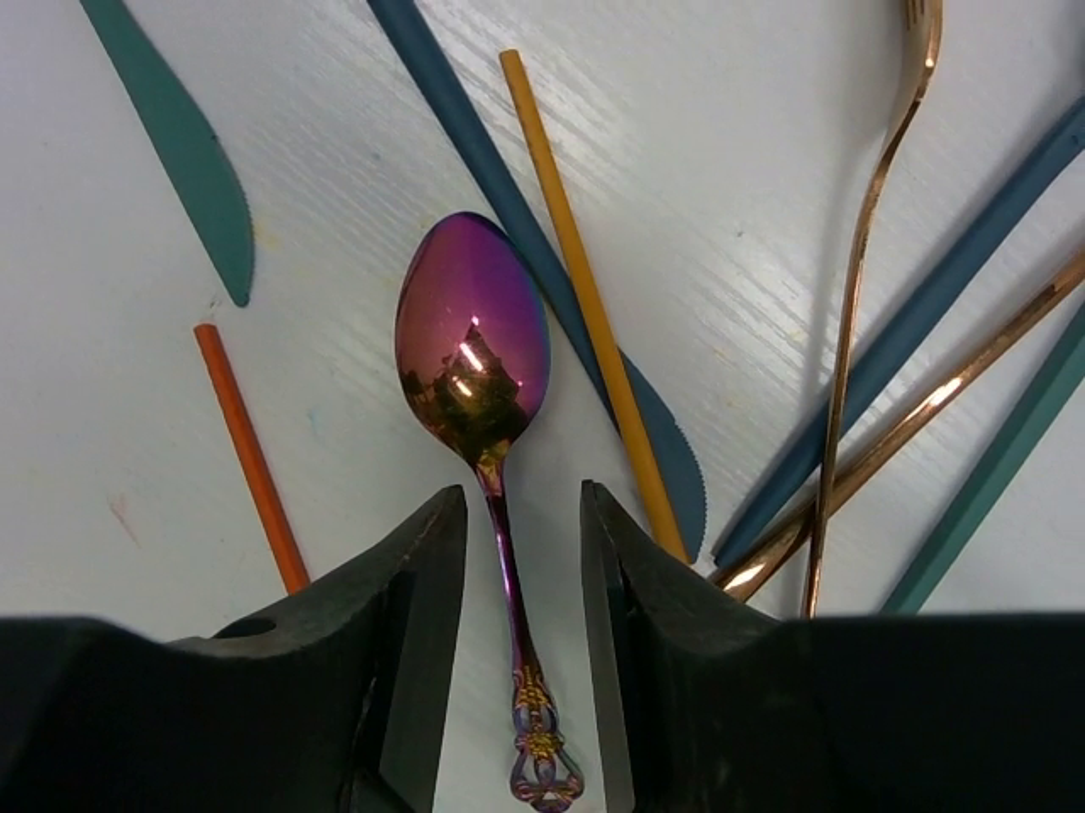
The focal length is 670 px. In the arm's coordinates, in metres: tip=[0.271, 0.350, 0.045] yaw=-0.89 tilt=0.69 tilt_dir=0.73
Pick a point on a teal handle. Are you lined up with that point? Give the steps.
Teal handle: at (1001, 475)
Spot straight below the gripper: (527, 479)
Offset right in the image ≈ 0.111 m
Offset up in the image ≈ 0.002 m
Image right, in the arm's axes = (cos(yaw), sin(yaw)) = (cos(-0.89), sin(-0.89)) = (0.629, -0.777)
Image up, in the arm's axes = (-sin(yaw), cos(yaw)) = (0.777, 0.629)
Move = offset right · image right + offset up · image up = 0.111 · (0.629, -0.777) + 0.002 · (0.777, 0.629) = (0.071, -0.085) m
New position = tip + move = (0.271, 0.350) + (0.071, -0.085) = (0.342, 0.265) m
Length of the move = √(0.071² + (-0.085)²) = 0.111 m
Lined up (within 0.02 m)? 0.111 ≥ 0.02, so no
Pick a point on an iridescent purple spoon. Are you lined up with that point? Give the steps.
Iridescent purple spoon: at (473, 356)
Spot straight below the gripper: (527, 479)
Offset right in the image ≈ -0.010 m
Offset up in the image ≈ 0.032 m
Image right, in the arm's axes = (cos(yaw), sin(yaw)) = (cos(-0.89), sin(-0.89)) = (0.629, -0.777)
Image up, in the arm's axes = (-sin(yaw), cos(yaw)) = (0.777, 0.629)
Move = offset right · image right + offset up · image up = -0.010 · (0.629, -0.777) + 0.032 · (0.777, 0.629) = (0.019, 0.028) m
New position = tip + move = (0.271, 0.350) + (0.019, 0.028) = (0.290, 0.378) m
Length of the move = √(0.019² + 0.028²) = 0.034 m
Lined up (within 0.02 m)? 0.034 ≥ 0.02, so no
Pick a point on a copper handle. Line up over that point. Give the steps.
Copper handle: at (950, 381)
Spot straight below the gripper: (527, 479)
Offset right in the image ≈ 0.096 m
Offset up in the image ≈ 0.024 m
Image right, in the arm's axes = (cos(yaw), sin(yaw)) = (cos(-0.89), sin(-0.89)) = (0.629, -0.777)
Image up, in the arm's axes = (-sin(yaw), cos(yaw)) = (0.777, 0.629)
Move = offset right · image right + offset up · image up = 0.096 · (0.629, -0.777) + 0.024 · (0.777, 0.629) = (0.079, -0.059) m
New position = tip + move = (0.271, 0.350) + (0.079, -0.059) = (0.350, 0.291) m
Length of the move = √(0.079² + (-0.059)²) = 0.099 m
Lined up before the move (within 0.02 m)? 0.099 ≥ 0.02, so no
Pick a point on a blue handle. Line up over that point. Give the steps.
Blue handle: at (924, 305)
Spot straight below the gripper: (527, 479)
Offset right in the image ≈ 0.088 m
Offset up in the image ≈ 0.041 m
Image right, in the arm's axes = (cos(yaw), sin(yaw)) = (cos(-0.89), sin(-0.89)) = (0.629, -0.777)
Image up, in the arm's axes = (-sin(yaw), cos(yaw)) = (0.777, 0.629)
Move = offset right · image right + offset up · image up = 0.088 · (0.629, -0.777) + 0.041 · (0.777, 0.629) = (0.087, -0.043) m
New position = tip + move = (0.271, 0.350) + (0.087, -0.043) = (0.358, 0.307) m
Length of the move = √(0.087² + (-0.043)²) = 0.097 m
Lined up before the move (within 0.02 m)? 0.097 ≥ 0.02, so no
